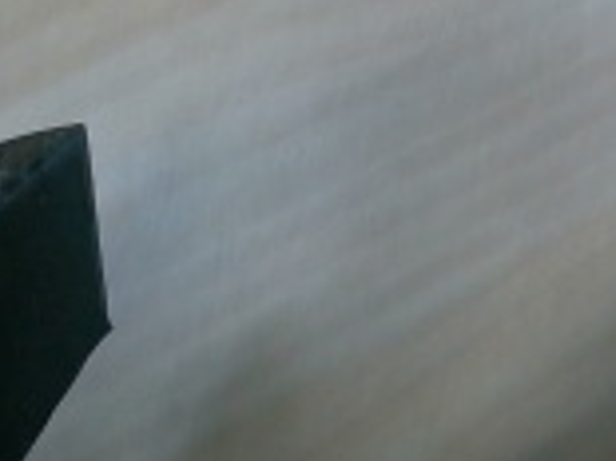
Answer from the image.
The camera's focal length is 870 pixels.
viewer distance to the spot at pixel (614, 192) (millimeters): 122
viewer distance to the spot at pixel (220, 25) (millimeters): 139
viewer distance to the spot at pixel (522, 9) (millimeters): 132
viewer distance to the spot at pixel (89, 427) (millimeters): 124
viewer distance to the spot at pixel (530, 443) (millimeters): 115
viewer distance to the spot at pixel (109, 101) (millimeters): 138
